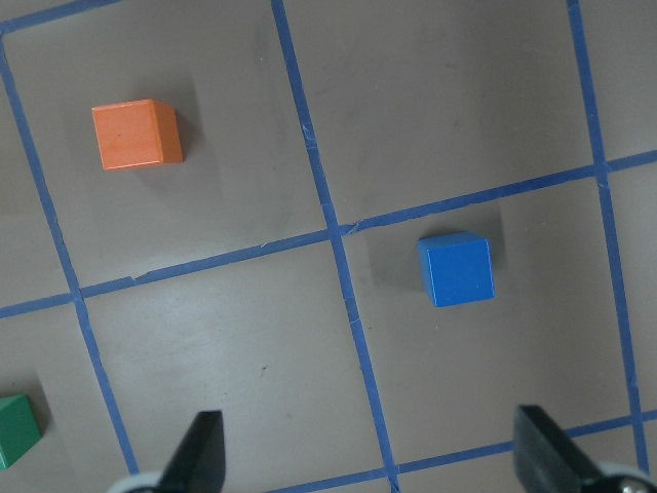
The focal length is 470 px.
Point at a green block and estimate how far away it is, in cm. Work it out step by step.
Position in the image: (18, 430)
Endpoints: (20, 394), (20, 456)
Span in pixels = 456 − 394 = 62 px
Actual span ≈ 5.5 cm
Depth = focal length × actual span / span in pixels = 470 × 5.5 / 62 = 41.7 cm
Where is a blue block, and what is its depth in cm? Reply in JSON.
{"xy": [455, 261], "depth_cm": 37.8}
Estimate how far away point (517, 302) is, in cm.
43.3
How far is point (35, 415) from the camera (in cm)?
46.2
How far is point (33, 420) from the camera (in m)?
0.459
